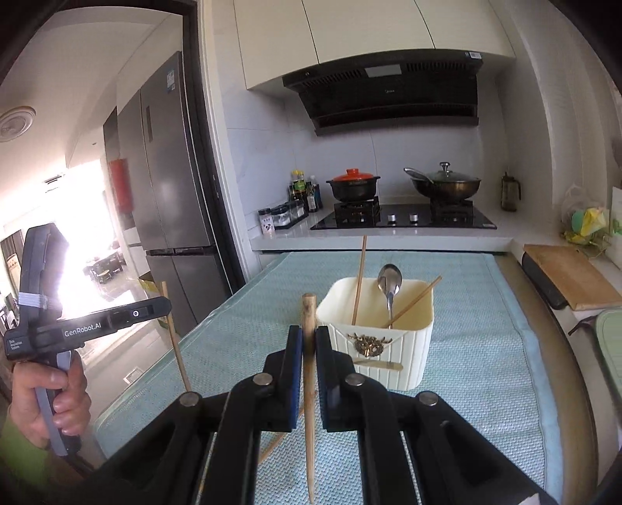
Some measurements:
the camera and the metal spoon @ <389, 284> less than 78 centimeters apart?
yes
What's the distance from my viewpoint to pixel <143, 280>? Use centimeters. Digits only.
167
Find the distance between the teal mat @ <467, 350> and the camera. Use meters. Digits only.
0.33
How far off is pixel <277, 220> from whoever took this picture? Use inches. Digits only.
41
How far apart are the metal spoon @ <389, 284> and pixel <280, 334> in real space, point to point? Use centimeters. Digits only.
25
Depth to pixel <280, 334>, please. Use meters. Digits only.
0.49
